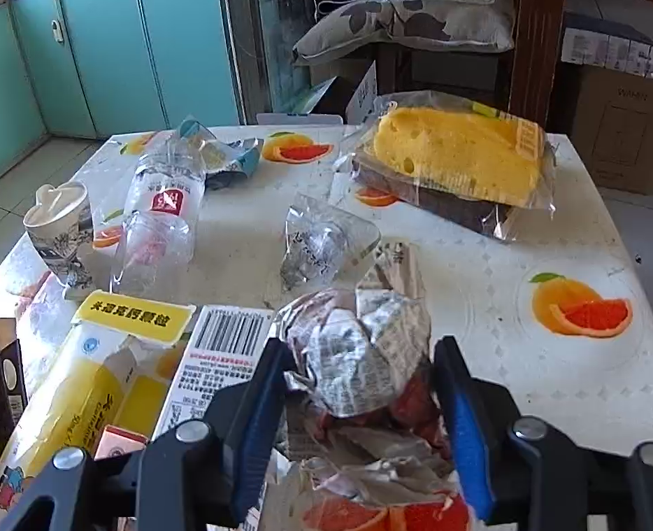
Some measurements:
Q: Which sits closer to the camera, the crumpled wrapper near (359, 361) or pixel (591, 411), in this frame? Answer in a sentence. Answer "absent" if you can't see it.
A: The crumpled wrapper near (359, 361) is the nearer one.
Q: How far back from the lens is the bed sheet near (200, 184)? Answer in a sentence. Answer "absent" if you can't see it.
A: absent
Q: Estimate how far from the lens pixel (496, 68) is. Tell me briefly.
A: Around 124.3 cm.
